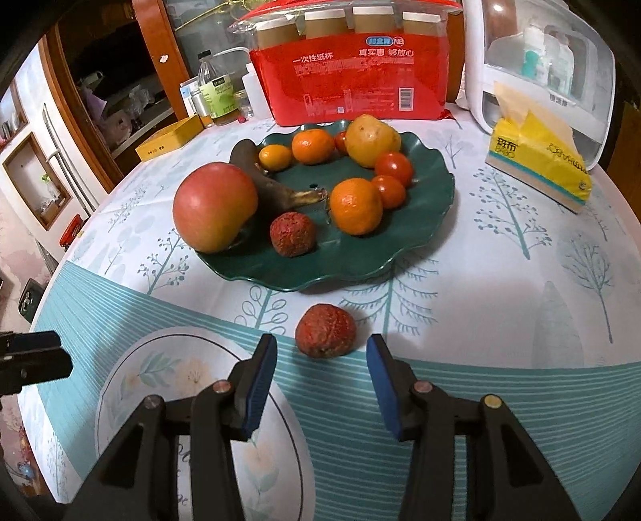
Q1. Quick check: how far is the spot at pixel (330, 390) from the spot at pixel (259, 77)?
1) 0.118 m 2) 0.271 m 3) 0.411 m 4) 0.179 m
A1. 3)

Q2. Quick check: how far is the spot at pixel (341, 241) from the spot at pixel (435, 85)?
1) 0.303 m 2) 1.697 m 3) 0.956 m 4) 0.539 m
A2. 1)

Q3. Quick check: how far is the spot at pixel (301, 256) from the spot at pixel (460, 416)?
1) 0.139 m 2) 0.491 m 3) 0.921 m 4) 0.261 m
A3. 1)

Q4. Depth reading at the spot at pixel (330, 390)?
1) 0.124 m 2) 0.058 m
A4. 1)

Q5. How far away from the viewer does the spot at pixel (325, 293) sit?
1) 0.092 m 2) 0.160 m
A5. 2)

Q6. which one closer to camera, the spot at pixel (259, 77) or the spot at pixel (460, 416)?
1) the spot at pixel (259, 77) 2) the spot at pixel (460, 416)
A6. 2)

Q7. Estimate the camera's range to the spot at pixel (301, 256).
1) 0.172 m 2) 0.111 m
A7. 1)

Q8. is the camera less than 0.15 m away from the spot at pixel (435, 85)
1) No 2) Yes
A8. 1)

